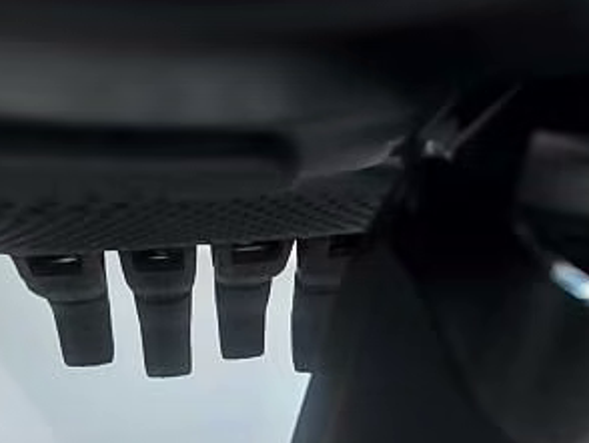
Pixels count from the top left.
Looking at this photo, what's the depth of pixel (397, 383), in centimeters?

6.7 cm

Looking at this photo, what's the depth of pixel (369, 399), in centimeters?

6.9 cm

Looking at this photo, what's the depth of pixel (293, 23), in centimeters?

5.6 cm

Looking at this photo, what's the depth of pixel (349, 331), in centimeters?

7.2 cm

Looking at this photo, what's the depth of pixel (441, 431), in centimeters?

6.4 cm

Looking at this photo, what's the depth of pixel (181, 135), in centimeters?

6.3 cm

